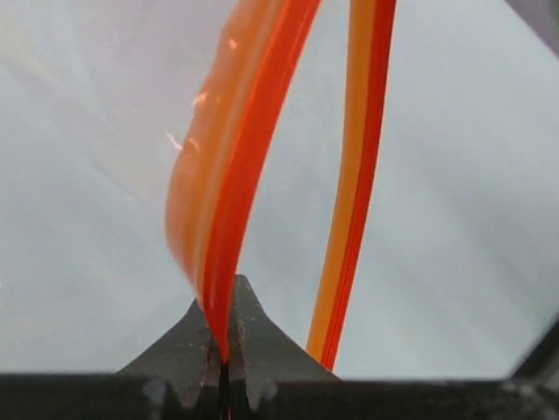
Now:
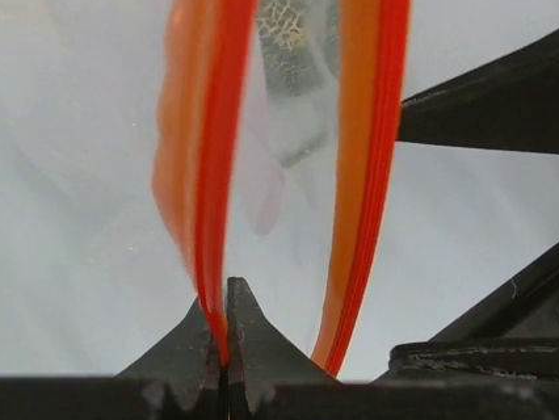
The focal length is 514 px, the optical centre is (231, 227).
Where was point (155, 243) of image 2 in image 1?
hidden
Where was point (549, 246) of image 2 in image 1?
[512, 365]
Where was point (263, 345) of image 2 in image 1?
on the gripper
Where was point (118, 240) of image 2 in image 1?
hidden
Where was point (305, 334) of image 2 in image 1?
out of view
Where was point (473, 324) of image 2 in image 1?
out of view
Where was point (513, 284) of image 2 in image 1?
hidden
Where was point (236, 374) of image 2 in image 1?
on the gripper
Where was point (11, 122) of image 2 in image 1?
out of view
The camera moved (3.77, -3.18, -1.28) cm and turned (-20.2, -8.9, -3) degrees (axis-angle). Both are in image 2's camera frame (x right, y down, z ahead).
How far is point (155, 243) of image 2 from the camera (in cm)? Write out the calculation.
Match in image 1: hidden, so can't triangulate
Depth ≈ 36.0 cm
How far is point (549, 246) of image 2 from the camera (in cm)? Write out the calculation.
Match in image 1: (512, 365)
Lens distortion: small
Without the rotation = (512, 365) rotated by (20.2, 8.9, 3) degrees = (609, 202)
Parallax in x = 609 - 549 = 60 px
Pixels from centre = 609 - 231 = 378 px
Depth = (focal length × move right - pixels from centre × move ahead) / parallax = (514 × 3.77 - 378 × (-1.28)) / 60 = (1937.78 - (-483.84)) / 60 = 2421.62 / 60 = 40.4 cm
